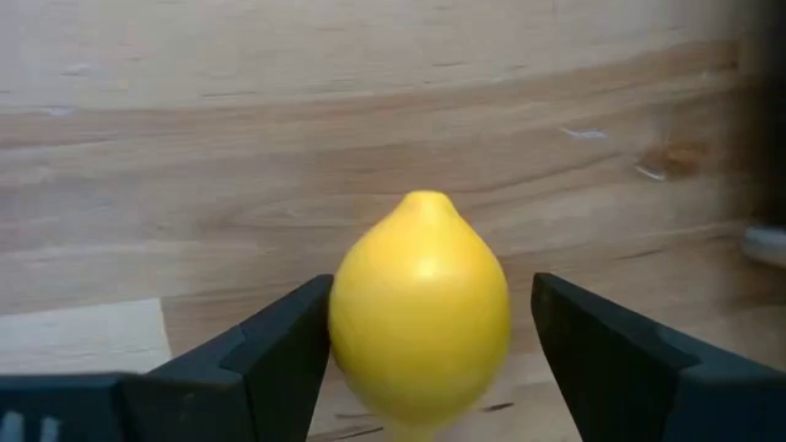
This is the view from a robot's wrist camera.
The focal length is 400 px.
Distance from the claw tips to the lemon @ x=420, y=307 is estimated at 1 in.
